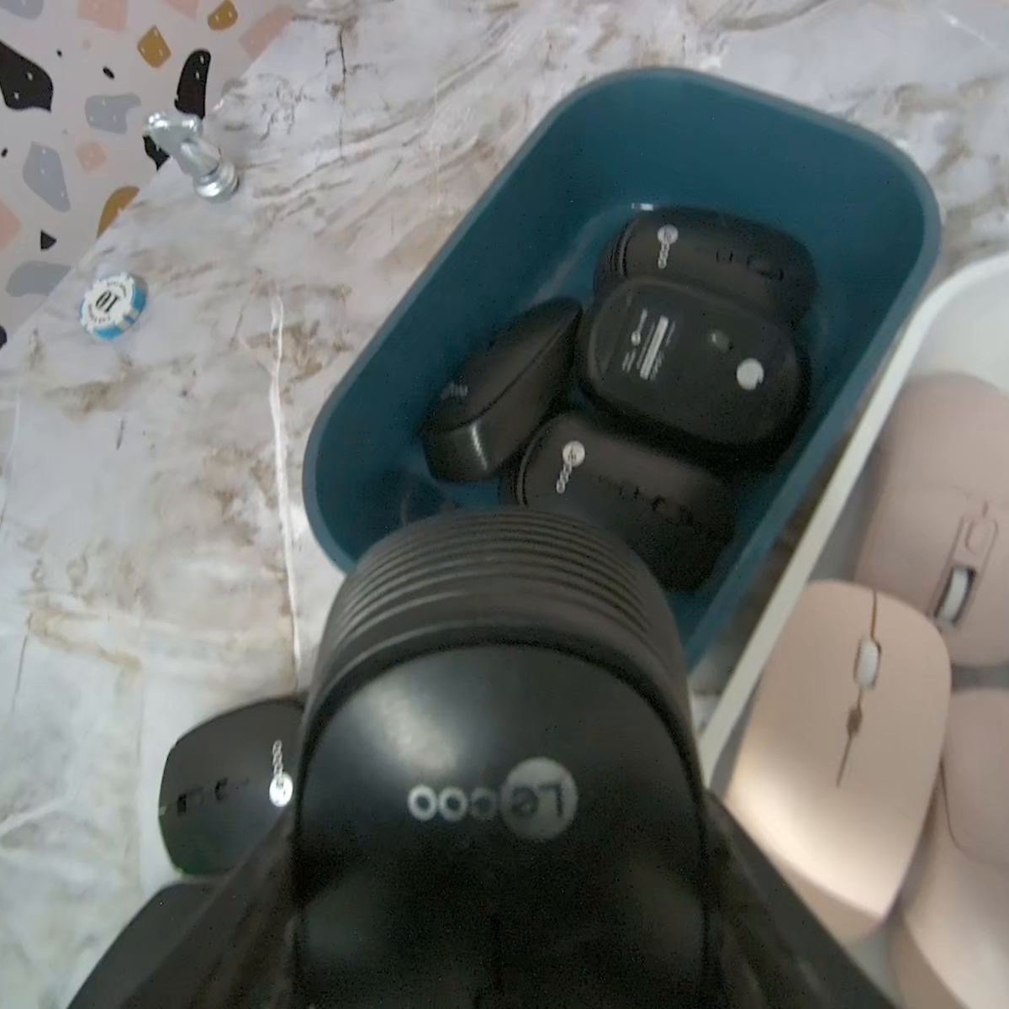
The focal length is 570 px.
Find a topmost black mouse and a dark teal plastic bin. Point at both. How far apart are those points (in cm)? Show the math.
Topmost black mouse: at (712, 250), depth: about 25.3 cm
Dark teal plastic bin: at (650, 138), depth: about 26.1 cm
Offset in the image plane: about 5.7 cm
Depth offset = 26.1 - 25.3 = 0.8 cm
Straight-line distance = sqrt(offset in the image plane^2 + depth offset^2) = sqrt(5.7^2 + 0.8^2) = 5.8 cm
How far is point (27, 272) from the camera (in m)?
0.41
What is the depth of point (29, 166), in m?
0.39
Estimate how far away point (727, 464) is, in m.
0.24
